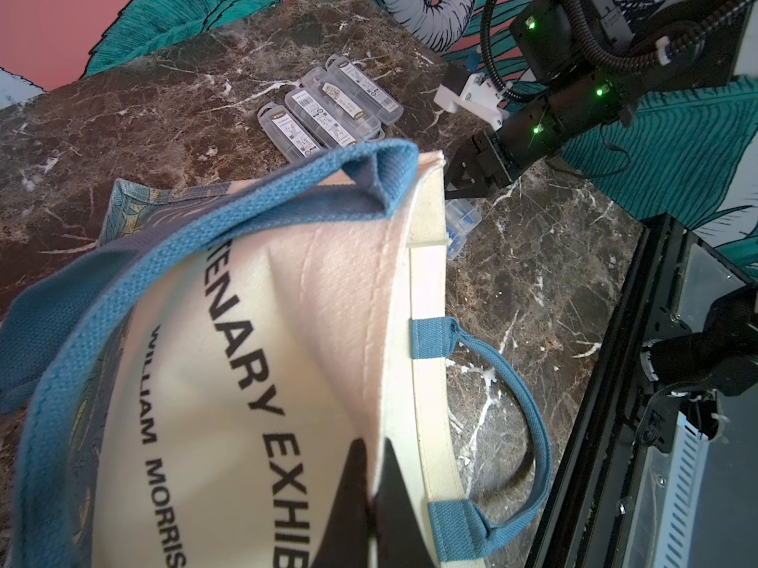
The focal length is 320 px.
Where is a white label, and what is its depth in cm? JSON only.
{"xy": [348, 69], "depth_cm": 51.2}
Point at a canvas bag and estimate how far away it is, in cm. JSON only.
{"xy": [226, 355], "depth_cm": 11.2}
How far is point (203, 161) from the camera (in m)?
0.40
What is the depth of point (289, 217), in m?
0.11
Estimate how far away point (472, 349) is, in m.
0.39
